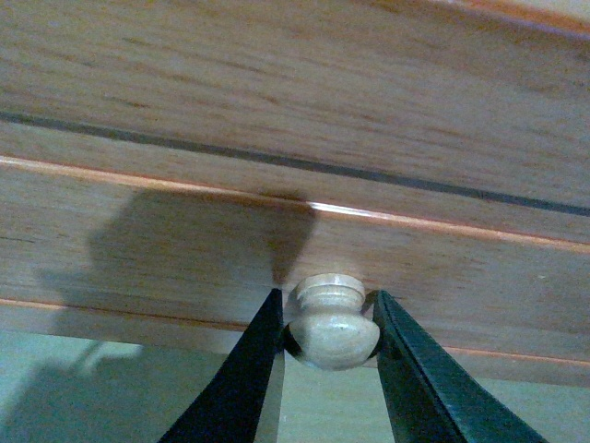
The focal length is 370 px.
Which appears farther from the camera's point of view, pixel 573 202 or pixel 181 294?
pixel 181 294

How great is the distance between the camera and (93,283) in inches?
3.85

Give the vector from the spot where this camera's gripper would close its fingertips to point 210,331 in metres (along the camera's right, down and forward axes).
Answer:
(-0.037, 0.014, 0.023)

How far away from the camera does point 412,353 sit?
0.073 metres

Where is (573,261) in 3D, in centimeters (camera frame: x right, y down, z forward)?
(6.4, 0.8, 8.3)

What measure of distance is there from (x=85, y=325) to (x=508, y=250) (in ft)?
0.419

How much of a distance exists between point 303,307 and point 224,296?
0.026m

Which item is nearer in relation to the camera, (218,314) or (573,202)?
(573,202)

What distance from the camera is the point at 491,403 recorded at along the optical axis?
6.2cm

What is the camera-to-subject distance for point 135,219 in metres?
0.072

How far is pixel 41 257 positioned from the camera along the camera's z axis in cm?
8.7

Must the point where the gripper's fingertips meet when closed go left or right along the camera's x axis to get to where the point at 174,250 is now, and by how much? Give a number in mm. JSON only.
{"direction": "left", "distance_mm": 35}

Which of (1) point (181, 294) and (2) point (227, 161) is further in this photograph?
(1) point (181, 294)

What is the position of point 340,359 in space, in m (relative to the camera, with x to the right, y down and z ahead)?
(0.010, 0.029, 0.081)

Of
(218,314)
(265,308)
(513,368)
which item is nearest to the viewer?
(265,308)

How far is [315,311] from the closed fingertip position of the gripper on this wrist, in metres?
0.021

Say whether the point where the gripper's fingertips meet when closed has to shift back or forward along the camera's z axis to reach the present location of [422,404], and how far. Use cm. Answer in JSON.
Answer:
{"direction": "back", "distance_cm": 3.4}

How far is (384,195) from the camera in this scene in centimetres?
6.8

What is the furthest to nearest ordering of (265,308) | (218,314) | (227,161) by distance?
1. (218,314)
2. (265,308)
3. (227,161)

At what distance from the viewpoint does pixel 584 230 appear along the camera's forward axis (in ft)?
0.249

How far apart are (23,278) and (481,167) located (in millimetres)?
113

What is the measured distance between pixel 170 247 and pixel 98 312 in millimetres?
55

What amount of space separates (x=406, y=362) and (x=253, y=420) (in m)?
0.033

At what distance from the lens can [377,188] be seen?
6.7 centimetres

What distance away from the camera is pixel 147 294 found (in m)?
0.102

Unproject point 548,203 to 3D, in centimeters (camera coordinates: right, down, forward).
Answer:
(4.8, -0.4, 7.0)

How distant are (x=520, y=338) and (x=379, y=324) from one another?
0.065 meters
